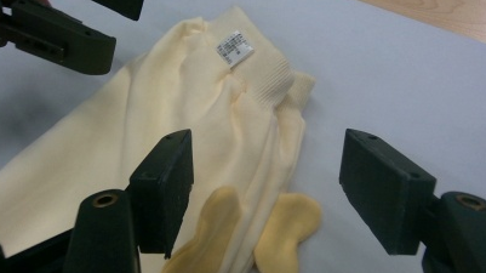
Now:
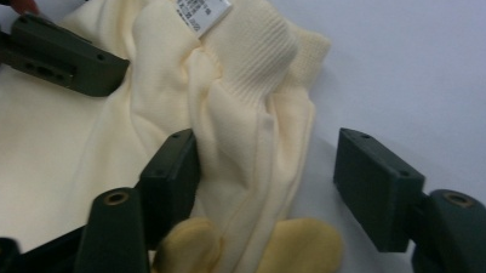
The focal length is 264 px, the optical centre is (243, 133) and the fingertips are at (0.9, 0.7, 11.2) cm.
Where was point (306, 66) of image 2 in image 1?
[298, 94]
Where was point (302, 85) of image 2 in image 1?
[296, 107]
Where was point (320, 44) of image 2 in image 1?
[308, 81]
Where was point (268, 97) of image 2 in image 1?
[275, 109]
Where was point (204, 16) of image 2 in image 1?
[235, 55]
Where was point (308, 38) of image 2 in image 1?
[300, 76]
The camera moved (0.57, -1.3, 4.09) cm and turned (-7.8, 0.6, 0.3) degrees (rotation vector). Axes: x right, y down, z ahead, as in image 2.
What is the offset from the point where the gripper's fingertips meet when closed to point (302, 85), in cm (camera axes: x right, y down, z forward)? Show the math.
Same point in image 1: (296, 107)
Lens distortion: small, but the parallax is too slight for a reliable depth
Depth ≈ 10.2 cm
Right of the camera = (x − centre x) × depth / focal length = (302 − 243) × 10.2 / 264 = 2.3 cm
Down from the camera = (y − centre y) × depth / focal length = (85 − 133) × 10.2 / 264 = -1.9 cm
Offset = (right, down, depth) − fingertips = (2.3, -1.9, 10.2) − (0.9, 0.7, 11.2) = (1.4, -2.6, -1.0) cm
Would closing now pinch that exact spot? no
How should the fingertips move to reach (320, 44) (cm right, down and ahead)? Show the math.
Same point in image 1: (308, 81)
Lens distortion: small, but the parallax is too slight for a reliable depth
Depth ≈ 10.1 cm
Right of the camera = (x − centre x) × depth / focal length = (320 − 243) × 10.1 / 264 = 2.9 cm
Down from the camera = (y − centre y) × depth / focal length = (44 − 133) × 10.1 / 264 = -3.4 cm
Offset = (right, down, depth) − fingertips = (2.9, -3.4, 10.1) − (0.9, 0.7, 11.2) = (2.0, -4.1, -1.1) cm
Would closing now pinch that exact spot? no
